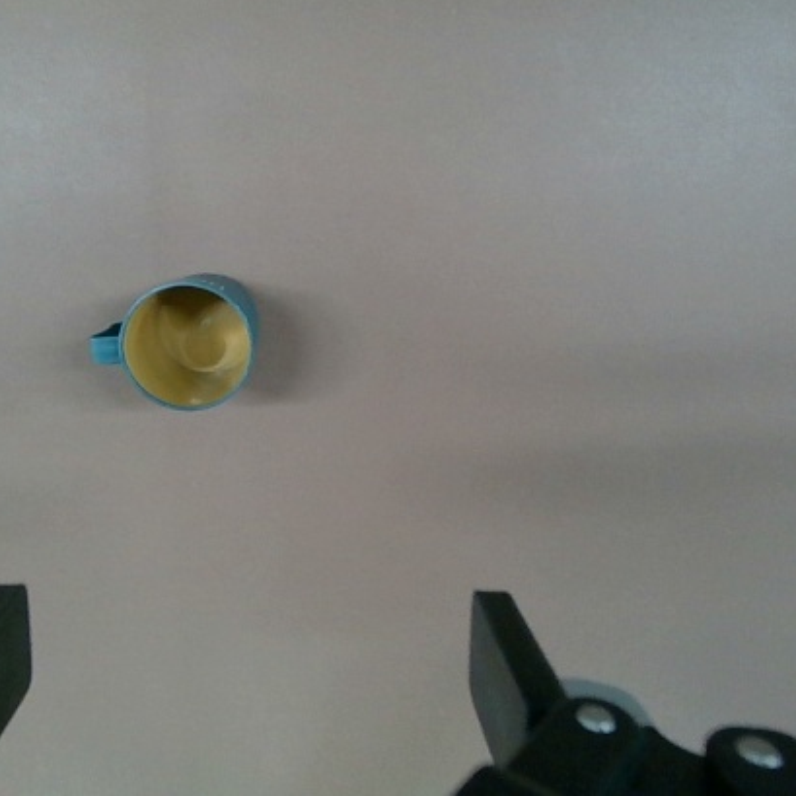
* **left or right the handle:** Left.
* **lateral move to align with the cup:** 8 centimeters left.
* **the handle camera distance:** 49 centimeters.
